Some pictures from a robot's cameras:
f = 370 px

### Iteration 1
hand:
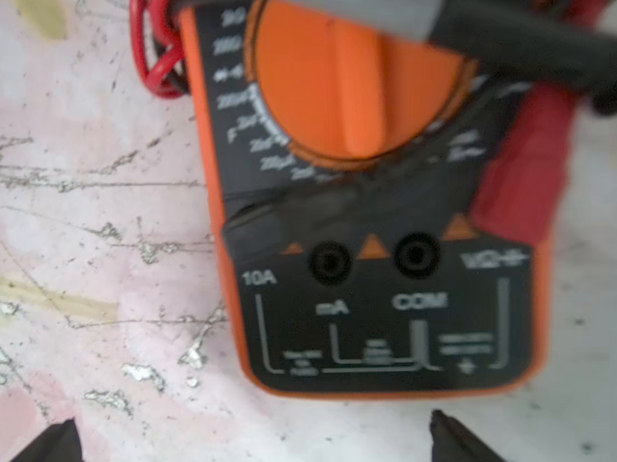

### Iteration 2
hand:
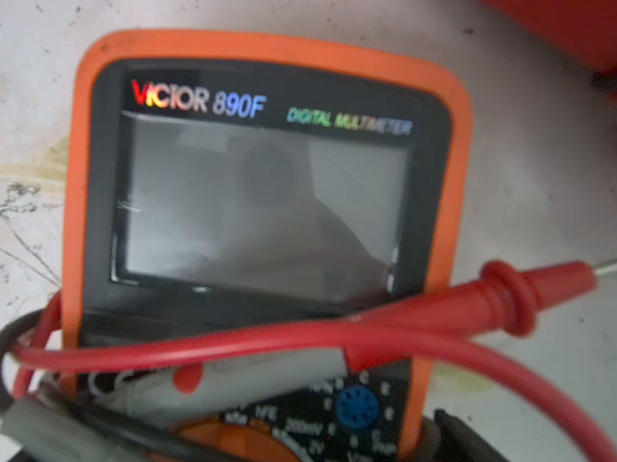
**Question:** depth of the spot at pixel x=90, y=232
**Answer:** I'd estimate 6.9 centimetres.

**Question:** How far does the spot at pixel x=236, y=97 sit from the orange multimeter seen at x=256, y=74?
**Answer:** Somewhere around 0.5 centimetres.

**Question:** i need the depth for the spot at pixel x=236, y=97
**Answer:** The depth is 7.0 centimetres.

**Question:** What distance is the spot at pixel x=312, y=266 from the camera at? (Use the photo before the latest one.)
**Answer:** Roughly 8.8 centimetres.

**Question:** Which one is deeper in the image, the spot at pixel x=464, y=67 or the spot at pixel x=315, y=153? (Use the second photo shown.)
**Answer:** Probably the spot at pixel x=464, y=67.

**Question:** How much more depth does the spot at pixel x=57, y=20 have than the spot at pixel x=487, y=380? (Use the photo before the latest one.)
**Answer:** Around 3.1 centimetres, I think.

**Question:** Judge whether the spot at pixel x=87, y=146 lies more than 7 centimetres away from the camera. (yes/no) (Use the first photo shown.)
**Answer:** Yes

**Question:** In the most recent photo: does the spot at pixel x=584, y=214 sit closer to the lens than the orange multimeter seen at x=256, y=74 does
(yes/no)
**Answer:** No

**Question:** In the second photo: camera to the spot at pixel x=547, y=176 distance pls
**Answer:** 12.3 centimetres or so.

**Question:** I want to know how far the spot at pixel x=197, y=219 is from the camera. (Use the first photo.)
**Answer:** About 12.4 centimetres from the camera.

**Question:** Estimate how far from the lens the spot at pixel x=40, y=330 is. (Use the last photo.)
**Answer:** Its depth is about 7.2 centimetres.

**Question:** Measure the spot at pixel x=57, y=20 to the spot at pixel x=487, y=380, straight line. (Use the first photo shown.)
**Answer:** approx 16.5 centimetres

